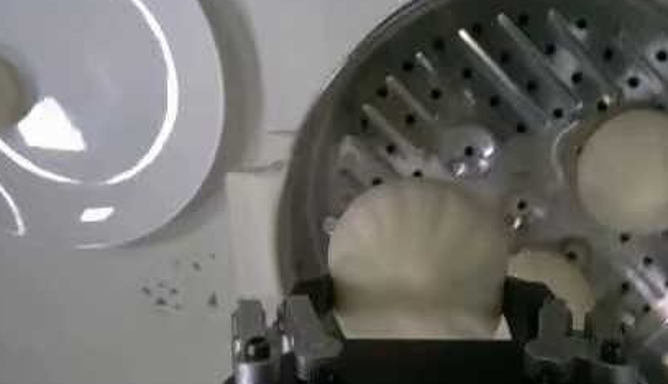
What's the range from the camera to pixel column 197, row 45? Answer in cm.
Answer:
about 47.1 centimetres
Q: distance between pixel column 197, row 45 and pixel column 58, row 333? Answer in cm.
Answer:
about 36.8 centimetres
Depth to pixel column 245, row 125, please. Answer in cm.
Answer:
about 51.0 centimetres
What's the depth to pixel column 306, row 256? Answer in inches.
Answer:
about 14.1 inches
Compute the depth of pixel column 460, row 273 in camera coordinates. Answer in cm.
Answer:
about 22.4 centimetres
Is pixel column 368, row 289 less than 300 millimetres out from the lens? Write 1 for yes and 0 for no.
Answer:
1
